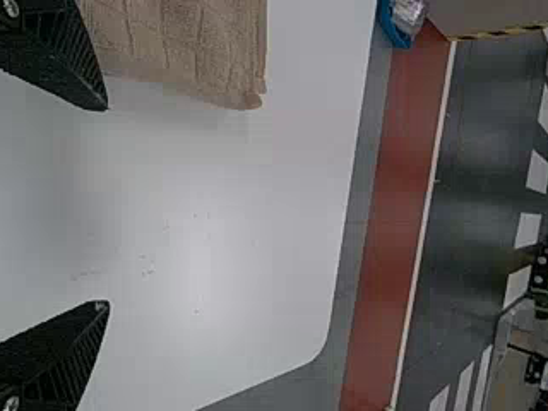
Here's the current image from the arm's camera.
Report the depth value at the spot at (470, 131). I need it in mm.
3465 mm
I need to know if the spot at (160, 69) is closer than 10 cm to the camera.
no
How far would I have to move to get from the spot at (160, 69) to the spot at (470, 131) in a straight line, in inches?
148.4 in
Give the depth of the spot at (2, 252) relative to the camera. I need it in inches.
8.7 in
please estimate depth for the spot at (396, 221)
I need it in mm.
2585 mm
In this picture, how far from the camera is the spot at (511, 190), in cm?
509.0 cm
